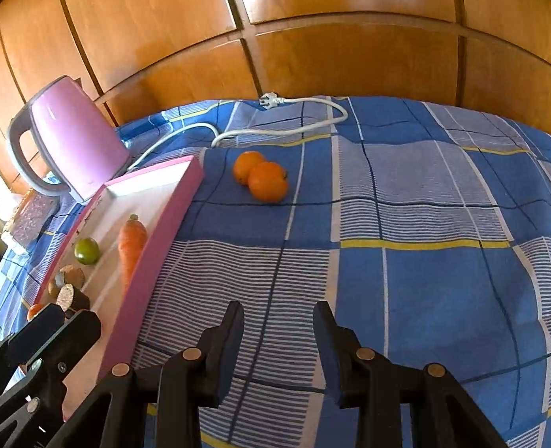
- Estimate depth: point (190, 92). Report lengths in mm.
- Estimated at 422 millimetres.
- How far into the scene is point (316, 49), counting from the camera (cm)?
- Roughly 33.4 centimetres from the viewpoint.
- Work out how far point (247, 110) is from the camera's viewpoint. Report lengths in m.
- Roughly 0.393 metres.
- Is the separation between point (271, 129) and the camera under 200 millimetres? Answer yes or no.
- no
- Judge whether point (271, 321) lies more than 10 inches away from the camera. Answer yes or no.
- no
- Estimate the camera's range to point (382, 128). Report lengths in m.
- 0.284 metres or so.
